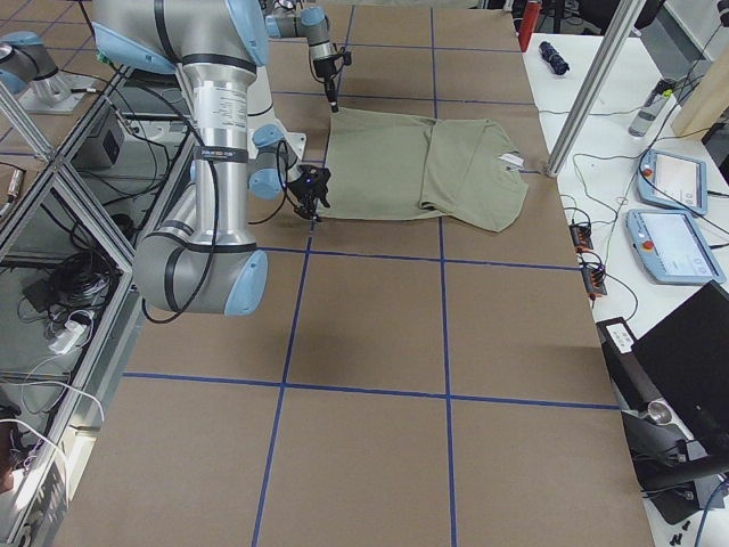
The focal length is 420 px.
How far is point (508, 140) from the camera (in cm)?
153.1
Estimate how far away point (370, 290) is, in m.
1.177
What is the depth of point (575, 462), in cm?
92.1
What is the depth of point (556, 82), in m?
1.951
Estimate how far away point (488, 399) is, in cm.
100.2
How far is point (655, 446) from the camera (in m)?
0.996
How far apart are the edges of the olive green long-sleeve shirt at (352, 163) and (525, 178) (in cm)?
59.5
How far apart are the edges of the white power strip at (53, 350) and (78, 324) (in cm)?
16.4
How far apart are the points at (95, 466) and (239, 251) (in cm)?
63.3
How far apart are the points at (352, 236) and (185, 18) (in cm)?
75.0
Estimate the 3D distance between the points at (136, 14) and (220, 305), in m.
0.459
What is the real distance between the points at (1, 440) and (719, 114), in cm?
297.0
